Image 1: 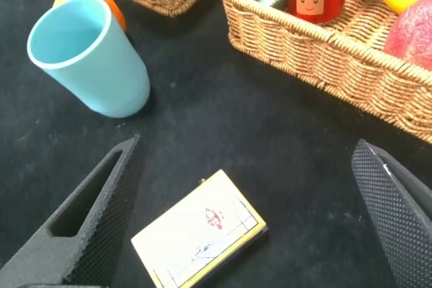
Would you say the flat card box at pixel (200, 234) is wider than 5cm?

Yes

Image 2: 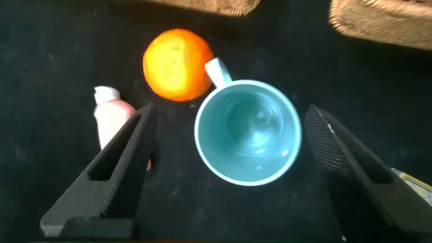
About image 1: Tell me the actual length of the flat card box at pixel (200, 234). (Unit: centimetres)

Approximately 9.7cm

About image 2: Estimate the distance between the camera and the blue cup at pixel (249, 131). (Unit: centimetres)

Approximately 24.4cm

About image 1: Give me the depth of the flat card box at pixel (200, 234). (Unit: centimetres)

Approximately 23.0cm

